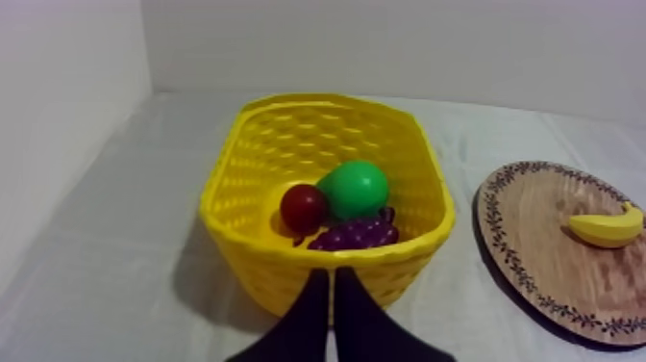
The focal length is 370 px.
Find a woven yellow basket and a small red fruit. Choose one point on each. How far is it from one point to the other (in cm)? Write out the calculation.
Woven yellow basket: at (299, 132), depth ≈ 41.2 cm
Small red fruit: at (304, 202), depth ≈ 35.0 cm
Difference across the image ≈ 7.5 cm
Depth difference = 41.2 - 35.0 = 6.2 cm
Straight-line distance = √(difference across the image² + depth difference²) = √(7.5² + 6.2²) = 9.7 cm
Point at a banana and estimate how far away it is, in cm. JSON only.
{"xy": [608, 231], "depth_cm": 34.7}
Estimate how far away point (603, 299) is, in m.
0.291
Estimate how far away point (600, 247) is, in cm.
35.2
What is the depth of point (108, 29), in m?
0.494
